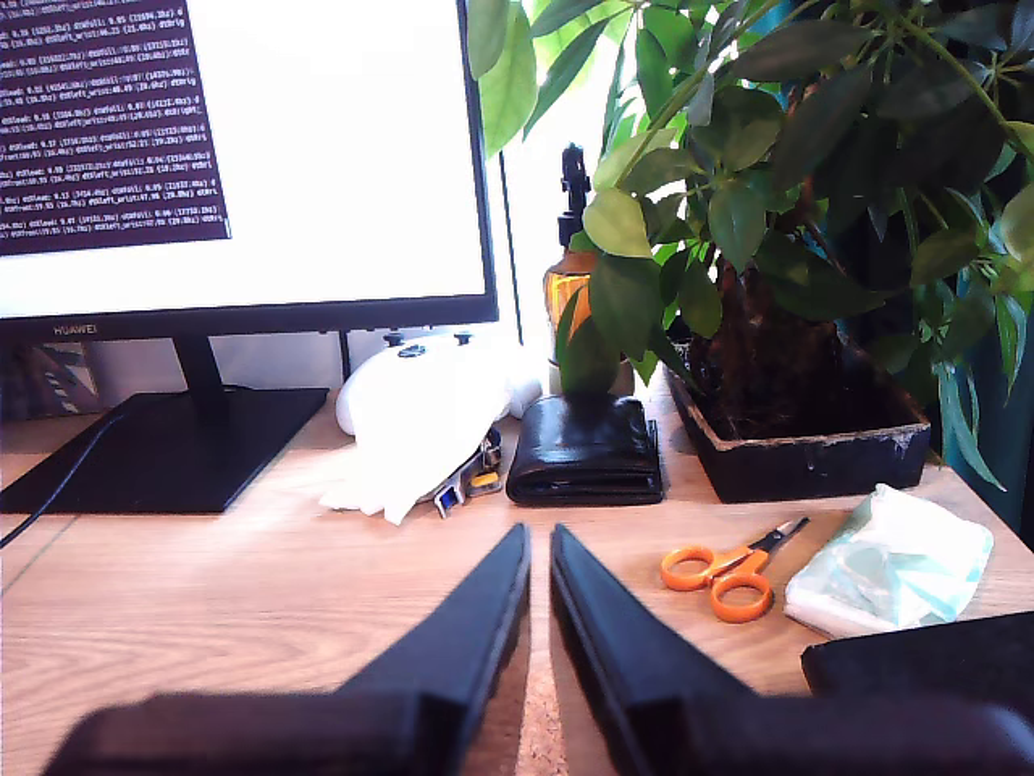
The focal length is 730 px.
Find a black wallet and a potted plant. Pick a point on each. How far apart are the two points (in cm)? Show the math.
Black wallet: at (582, 451), depth ≈ 45.1 cm
Potted plant: at (776, 390), depth ≈ 48.2 cm
Difference in the image plane ≈ 13.4 cm
Depth difference = 48.2 - 45.1 = 3.1 cm
Straight-line distance = √(difference in the image plane² + depth difference²) = √(13.4² + 3.1²) = 13.8 cm
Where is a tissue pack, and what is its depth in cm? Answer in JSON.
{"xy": [889, 558], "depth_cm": 31.8}
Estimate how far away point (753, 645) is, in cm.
32.5
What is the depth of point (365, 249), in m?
0.430
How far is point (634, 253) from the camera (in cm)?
38.9
